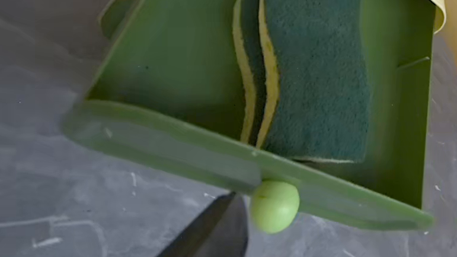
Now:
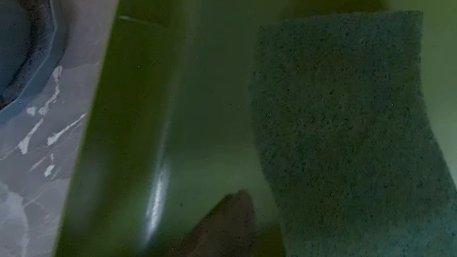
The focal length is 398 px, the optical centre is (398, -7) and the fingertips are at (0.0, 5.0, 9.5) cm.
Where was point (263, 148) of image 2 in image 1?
[276, 19]
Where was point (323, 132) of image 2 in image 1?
[313, 21]
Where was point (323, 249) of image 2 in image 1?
[304, 87]
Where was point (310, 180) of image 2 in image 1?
[303, 45]
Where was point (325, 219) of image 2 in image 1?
[307, 70]
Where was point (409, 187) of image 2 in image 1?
[350, 70]
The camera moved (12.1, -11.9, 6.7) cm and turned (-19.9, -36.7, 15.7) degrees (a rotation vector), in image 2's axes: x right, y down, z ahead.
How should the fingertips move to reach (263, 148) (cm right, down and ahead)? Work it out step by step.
Match in image 1: (276, 19)
Lens distortion: small
Without the rotation = (276, 19) rotated by (19.9, 36.7, -15.7) degrees = (531, -130)
Parallax in y = -130 − 148 = -278 px
Pixels from centre = -130 − (-7) = -123 px
Depth = (focal length × move down − pixels from centre × move ahead) / parallax = (398 × (-11.9) − (-123) × 6.7) / (-278) = (-4736.2 − (-824.1)) / (-278) = -3912.1 / (-278) = 14.1 cm
Right of the camera ≈ -4.8 cm
Down from the camera ≈ 5.2 cm
From the fingertips = (right, down, depth) − fingertips = (-4.8, 5.2, 14.1) − (0.0, 5.0, 9.5) = (-4.8, 0.2, 4.6) cm
Between the fingers? no
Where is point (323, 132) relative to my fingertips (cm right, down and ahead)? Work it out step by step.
Match in image 1: (313, 21)
Lens distortion: small
Without the rotation = (313, 21) rotated by (19.9, 36.7, -15.7) degrees = (572, -141)
Parallax in y = -141 − 132 = -273 px
Pixels from centre = -141 − (-7) = -134 px
Depth = (focal length × move down − pixels from centre × move ahead) / parallax = (398 × (-11.9) − (-134) × 6.7) / (-273) = (-4736.2 − (-897.8)) / (-273) = -3838.4 / (-273) = 14.1 cm
Right of the camera ≈ -2.7 cm
Down from the camera ≈ 4.6 cm
From the fingertips = (right, down, depth) − fingertips = (-2.7, 4.6, 14.1) − (0.0, 5.0, 9.5) = (-2.7, -0.4, 4.6) cm
Between the fingers? no
